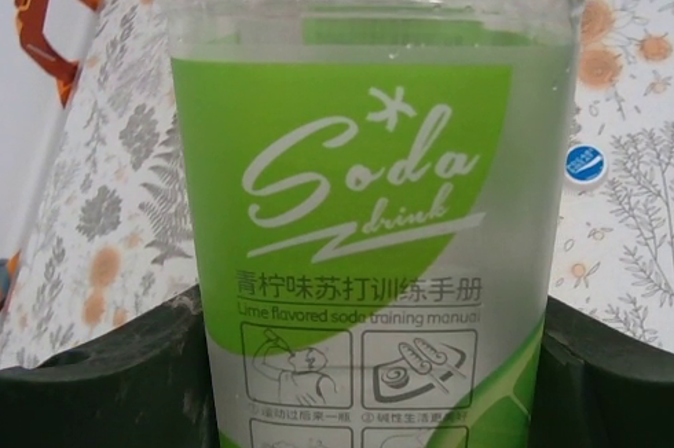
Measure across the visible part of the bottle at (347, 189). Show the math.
Physical size ~ 5.2 cm
Opposite edges: (187, 189), (559, 189)
Size in the image = 559 - 187 = 372 px
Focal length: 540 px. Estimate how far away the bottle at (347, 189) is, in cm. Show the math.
Depth = focal length * physical size / size in the image = 540 * 5.2 / 372 = 7.5 cm
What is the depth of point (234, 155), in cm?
6.9
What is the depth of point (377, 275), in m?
0.071
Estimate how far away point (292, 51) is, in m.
0.065
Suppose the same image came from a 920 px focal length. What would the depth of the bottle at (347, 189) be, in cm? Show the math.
Depth = focal length * physical size / size in the image = 920 * 5.2 / 372 = 12.9 cm
